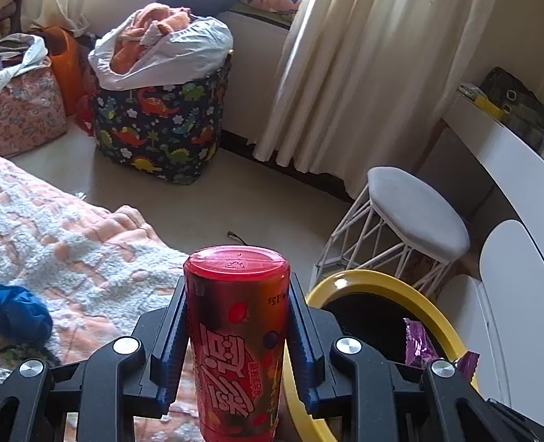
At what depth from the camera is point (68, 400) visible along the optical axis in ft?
0.191

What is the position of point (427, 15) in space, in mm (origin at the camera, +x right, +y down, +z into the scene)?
(588, -722, 873)

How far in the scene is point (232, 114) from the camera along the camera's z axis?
4.430 feet

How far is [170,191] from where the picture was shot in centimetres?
115.5

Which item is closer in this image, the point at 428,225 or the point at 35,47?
the point at 428,225

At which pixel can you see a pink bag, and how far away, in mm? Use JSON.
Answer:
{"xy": [10, 109], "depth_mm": 834}

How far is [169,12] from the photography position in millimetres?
864

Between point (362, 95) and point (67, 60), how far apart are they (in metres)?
1.276

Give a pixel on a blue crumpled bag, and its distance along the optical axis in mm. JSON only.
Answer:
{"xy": [13, 311], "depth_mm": 171}

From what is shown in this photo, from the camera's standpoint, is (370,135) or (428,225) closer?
(428,225)

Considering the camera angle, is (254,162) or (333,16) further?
(254,162)

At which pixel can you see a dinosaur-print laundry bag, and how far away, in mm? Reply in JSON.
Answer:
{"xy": [156, 120], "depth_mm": 970}

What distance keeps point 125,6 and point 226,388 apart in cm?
163.1

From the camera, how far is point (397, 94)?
42.52 inches

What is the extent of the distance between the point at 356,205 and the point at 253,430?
0.843 metres

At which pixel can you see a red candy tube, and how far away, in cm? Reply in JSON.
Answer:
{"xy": [236, 347], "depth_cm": 9.2}

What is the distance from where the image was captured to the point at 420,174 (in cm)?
130.9

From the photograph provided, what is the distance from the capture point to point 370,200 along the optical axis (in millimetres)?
789

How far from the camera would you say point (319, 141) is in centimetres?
126.3

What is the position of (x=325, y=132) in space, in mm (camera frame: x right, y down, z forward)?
(218, -352, 1237)

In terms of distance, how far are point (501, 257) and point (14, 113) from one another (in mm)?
1609

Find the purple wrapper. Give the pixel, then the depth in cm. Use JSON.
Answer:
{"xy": [420, 342], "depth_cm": 17.2}
